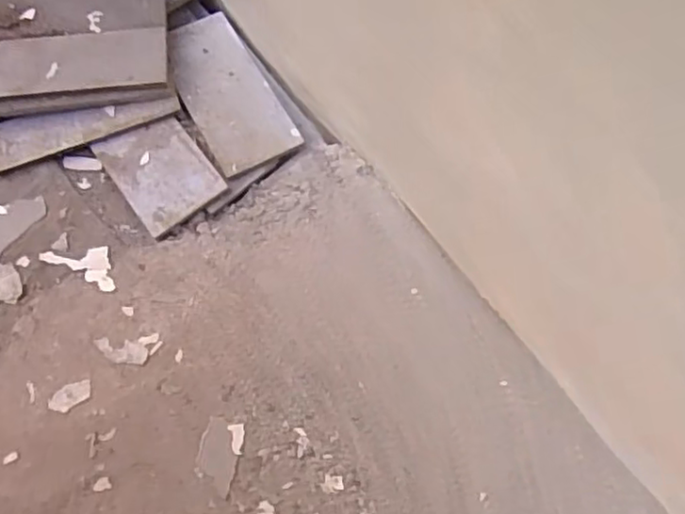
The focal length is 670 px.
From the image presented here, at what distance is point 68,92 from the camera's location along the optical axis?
66.8 centimetres

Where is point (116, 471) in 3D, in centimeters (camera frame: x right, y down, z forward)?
(-18.3, 17.3, 53.8)

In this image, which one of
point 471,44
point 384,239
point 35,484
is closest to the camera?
point 471,44

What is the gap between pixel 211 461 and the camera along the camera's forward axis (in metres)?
0.544

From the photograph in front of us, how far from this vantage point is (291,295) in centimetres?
60.2

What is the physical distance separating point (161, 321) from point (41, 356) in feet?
0.350

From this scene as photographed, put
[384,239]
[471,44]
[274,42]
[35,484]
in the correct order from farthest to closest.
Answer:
[274,42] > [384,239] > [35,484] > [471,44]

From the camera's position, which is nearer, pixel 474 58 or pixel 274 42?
pixel 474 58

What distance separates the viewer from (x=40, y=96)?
2.194 feet

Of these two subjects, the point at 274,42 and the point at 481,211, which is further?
the point at 274,42

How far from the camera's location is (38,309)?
614mm

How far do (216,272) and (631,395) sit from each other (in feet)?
1.215

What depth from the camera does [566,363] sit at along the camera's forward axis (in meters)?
0.566

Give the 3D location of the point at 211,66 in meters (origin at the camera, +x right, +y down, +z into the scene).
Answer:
(-0.140, -0.205, 0.713)

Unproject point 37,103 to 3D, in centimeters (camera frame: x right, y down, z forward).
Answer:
(-30.9, -15.6, 67.3)

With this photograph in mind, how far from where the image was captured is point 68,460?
0.541 m

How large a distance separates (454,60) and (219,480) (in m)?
0.375

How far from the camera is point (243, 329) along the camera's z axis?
0.591 m

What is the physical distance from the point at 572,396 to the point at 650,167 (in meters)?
0.230

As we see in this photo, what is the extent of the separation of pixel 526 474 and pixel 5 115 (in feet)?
1.986

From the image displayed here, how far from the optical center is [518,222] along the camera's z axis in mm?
525

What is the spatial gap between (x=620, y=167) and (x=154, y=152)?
0.441 m

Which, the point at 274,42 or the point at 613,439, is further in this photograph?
the point at 274,42
